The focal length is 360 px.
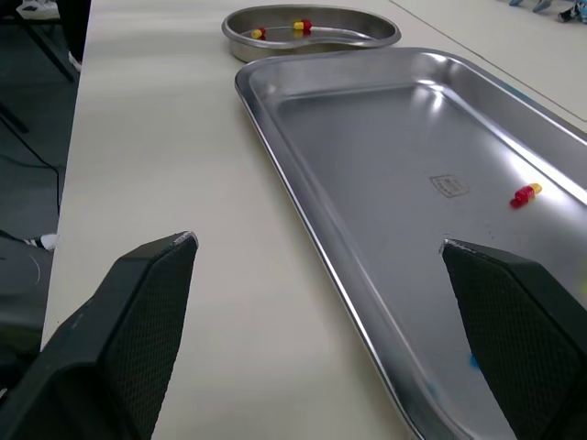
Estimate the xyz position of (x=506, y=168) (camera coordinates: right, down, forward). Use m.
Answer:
(0.146, -0.037, 0.243)

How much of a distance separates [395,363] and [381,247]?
7.3 cm

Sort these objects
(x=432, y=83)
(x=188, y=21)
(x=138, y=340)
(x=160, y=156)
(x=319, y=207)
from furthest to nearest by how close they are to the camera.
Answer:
1. (x=188, y=21)
2. (x=432, y=83)
3. (x=160, y=156)
4. (x=319, y=207)
5. (x=138, y=340)

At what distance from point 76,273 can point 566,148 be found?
0.300 metres

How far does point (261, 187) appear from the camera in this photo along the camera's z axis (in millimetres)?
216

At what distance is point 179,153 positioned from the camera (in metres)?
0.236

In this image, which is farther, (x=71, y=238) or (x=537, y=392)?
(x=71, y=238)

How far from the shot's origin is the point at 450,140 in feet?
0.861

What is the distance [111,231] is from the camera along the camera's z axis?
0.188 meters

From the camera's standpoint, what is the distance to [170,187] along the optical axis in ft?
0.698

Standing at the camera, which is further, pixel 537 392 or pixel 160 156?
pixel 160 156

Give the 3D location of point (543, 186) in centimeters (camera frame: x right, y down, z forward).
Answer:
(16.4, -2.4, 23.2)

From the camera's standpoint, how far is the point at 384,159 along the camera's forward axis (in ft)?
0.791

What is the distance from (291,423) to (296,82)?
244 mm

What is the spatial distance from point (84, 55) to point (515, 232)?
383 mm

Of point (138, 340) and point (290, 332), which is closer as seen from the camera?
point (138, 340)

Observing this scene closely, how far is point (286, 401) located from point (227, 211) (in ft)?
0.347

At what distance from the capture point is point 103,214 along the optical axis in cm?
19.6

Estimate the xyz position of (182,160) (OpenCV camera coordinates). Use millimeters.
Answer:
(-72, -40, 230)

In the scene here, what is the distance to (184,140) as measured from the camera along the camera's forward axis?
0.806 feet

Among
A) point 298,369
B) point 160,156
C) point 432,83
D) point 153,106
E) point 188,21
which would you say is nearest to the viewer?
point 298,369

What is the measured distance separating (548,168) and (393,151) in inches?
4.17

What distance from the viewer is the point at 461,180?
0.760ft
